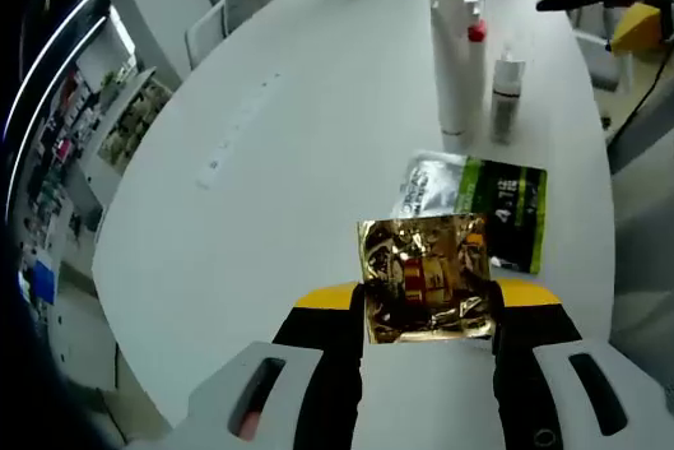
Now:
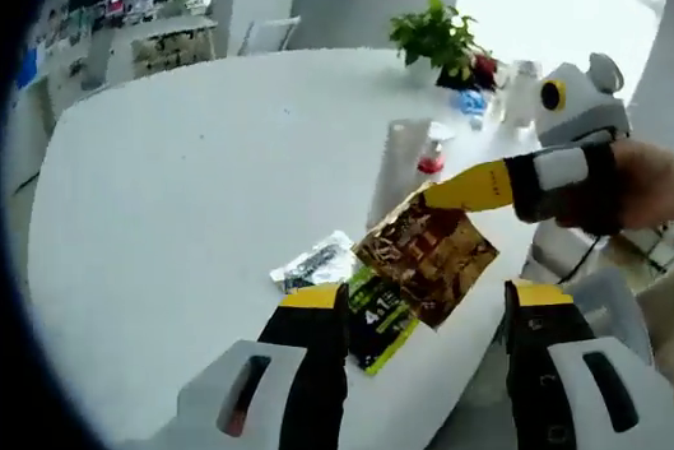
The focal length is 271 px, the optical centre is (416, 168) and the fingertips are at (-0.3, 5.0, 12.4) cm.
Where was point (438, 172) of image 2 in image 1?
[486, 37]
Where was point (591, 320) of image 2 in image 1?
out of view
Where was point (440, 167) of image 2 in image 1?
[485, 31]
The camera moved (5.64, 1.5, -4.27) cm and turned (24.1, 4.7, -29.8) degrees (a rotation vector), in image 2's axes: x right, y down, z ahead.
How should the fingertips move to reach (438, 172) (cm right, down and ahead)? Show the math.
Same point in image 1: (486, 37)
Lens distortion: too large to triangulate
Estimated depth ~ 32.4 cm
Right of the camera = (x - centre x) * depth / focal length = (438 - 416) * 32.4 / 271 = 2.6 cm
Down from the camera = (y - centre y) * depth / focal length = (172 - 168) * 32.4 / 271 = 0.5 cm
Offset = (right, down, depth) - fingertips = (2.6, 0.5, 32.4) - (-0.3, 5.0, 12.4) = (2.9, -4.5, 20.0) cm
If I closed now, would that point be between the fingertips? no
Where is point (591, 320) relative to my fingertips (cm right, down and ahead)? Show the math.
Same point in image 1: out of view, so can't triangulate
Estimated depth ~ 21.3 cm
Right of the camera ~ 19.0 cm
Down from the camera ~ 16.5 cm
Offset = (right, down, depth) - fingertips = (19.0, 16.5, 21.3) - (-0.3, 5.0, 12.4) = (19.3, 11.5, 8.9) cm
If I closed now, would that point be between the fingertips? no
